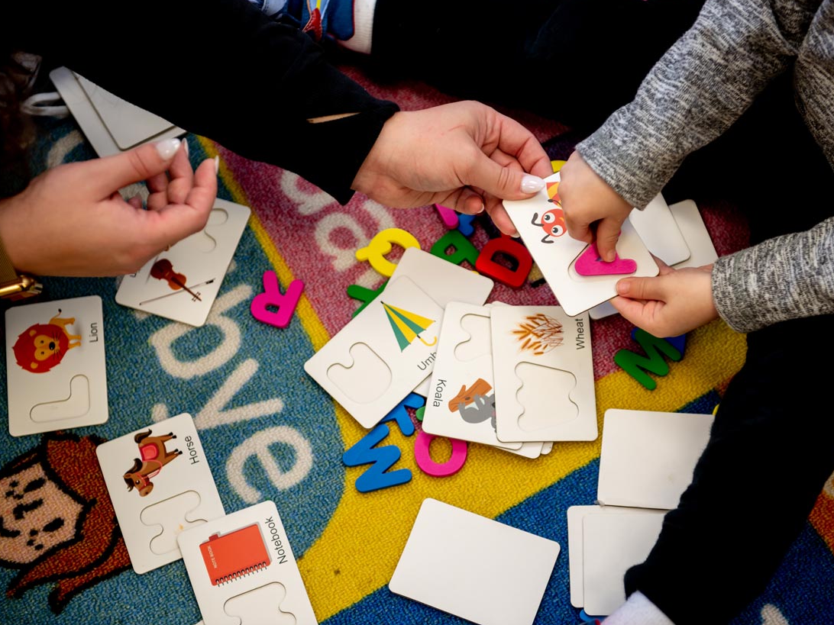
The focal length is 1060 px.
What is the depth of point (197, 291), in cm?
81.8
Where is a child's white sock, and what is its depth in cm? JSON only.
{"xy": [362, 20], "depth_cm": 84.9}
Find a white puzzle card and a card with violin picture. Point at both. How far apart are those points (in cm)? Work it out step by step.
White puzzle card: pixel (159, 488), depth ~ 77.9 cm
Card with violin picture: pixel (188, 269), depth ~ 82.2 cm
Gap across the image ~ 16.2 cm
Depth gap = 82.2 - 77.9 = 4.3 cm
Straight-line distance = sqrt(gap across the image**2 + depth gap**2) = sqrt(16.2**2 + 4.3**2) = 16.8 cm
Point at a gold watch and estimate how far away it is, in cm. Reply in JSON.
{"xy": [1, 261], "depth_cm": 70.1}
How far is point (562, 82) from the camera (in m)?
0.814
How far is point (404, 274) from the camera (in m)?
0.820
